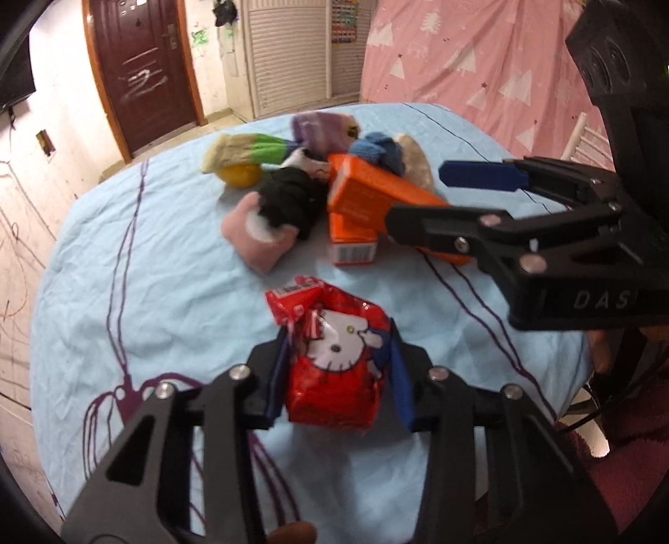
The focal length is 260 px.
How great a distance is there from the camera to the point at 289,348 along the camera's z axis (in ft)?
0.314

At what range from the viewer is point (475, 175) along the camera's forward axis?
0.443 feet

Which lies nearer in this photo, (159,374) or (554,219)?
(554,219)

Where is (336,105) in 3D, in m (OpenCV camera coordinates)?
(-0.016, -1.531, 2.142)

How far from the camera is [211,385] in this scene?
68 mm

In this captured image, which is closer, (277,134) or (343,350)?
(343,350)

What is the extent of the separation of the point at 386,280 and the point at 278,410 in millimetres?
94

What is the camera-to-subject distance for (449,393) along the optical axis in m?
0.067

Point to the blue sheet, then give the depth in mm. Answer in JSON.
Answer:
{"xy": [146, 293], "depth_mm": 131}

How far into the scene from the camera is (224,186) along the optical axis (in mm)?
193

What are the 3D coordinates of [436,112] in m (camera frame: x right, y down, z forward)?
(0.146, -0.226, 0.315)

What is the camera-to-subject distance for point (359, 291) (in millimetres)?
139

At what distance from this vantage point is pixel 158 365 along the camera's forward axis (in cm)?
10.5

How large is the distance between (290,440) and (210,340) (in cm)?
6.5

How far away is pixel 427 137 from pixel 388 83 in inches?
62.47

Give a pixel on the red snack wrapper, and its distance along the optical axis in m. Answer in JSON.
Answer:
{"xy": [333, 364], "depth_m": 0.085}

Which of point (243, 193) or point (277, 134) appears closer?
point (243, 193)

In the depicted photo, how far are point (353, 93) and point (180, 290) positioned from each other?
269.6 centimetres

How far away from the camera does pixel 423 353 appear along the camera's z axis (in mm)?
91
